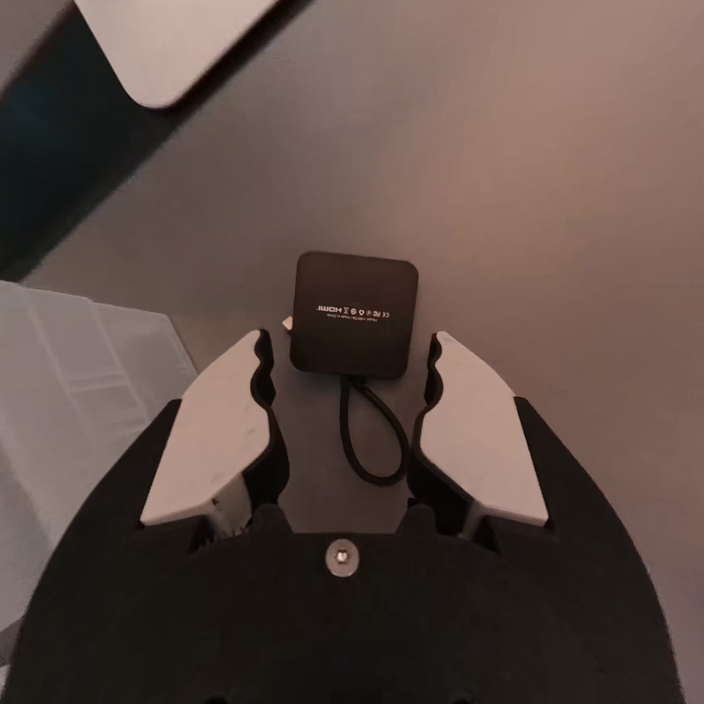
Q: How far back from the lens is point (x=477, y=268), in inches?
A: 6.0
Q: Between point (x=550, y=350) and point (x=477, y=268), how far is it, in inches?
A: 2.2
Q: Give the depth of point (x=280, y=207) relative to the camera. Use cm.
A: 17.4
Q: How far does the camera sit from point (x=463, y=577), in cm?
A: 4.7
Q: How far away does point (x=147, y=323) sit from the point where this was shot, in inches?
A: 6.9
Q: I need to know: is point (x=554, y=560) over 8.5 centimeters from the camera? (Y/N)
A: N
